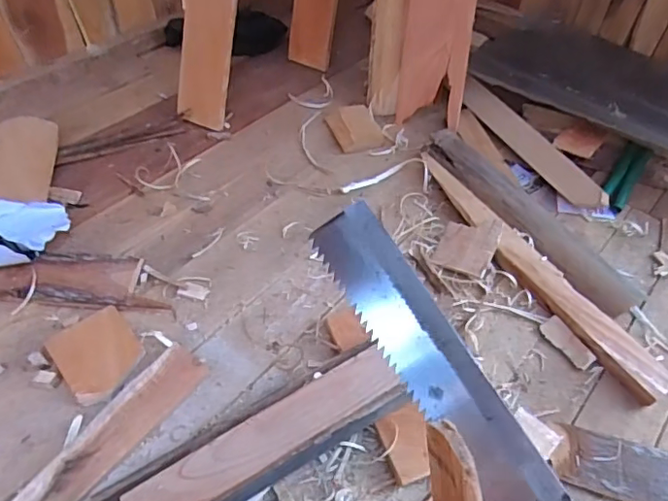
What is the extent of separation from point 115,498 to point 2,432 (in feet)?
0.625

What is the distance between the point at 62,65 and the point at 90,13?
0.124 meters

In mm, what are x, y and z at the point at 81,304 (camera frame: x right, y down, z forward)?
(-346, 74, 763)

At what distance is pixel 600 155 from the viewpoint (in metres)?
0.975

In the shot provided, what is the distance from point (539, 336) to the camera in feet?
2.452

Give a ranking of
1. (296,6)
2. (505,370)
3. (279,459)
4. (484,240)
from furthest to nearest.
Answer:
1. (296,6)
2. (484,240)
3. (505,370)
4. (279,459)

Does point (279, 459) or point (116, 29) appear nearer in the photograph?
point (279, 459)

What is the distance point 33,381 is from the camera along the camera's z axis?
2.242 feet

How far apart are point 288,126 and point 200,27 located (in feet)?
0.741

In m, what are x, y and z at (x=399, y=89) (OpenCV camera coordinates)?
(0.126, -0.307, 1.042)

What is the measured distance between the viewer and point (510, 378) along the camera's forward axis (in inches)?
27.86

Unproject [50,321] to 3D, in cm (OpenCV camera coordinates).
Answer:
(-37.9, 9.5, 74.5)

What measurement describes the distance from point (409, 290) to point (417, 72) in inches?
32.60

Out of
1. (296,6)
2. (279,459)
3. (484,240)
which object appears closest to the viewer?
(279,459)

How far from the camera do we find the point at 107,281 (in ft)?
2.535

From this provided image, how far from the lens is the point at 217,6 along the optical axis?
3.063 feet

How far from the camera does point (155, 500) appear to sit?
0.553 m

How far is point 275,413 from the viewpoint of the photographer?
610mm

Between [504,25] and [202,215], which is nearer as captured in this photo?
[202,215]

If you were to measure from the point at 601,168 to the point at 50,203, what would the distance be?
0.926 m

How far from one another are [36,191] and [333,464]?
24.53 inches

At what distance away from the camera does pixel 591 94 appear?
104.0 cm

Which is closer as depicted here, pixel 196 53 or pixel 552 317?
pixel 552 317
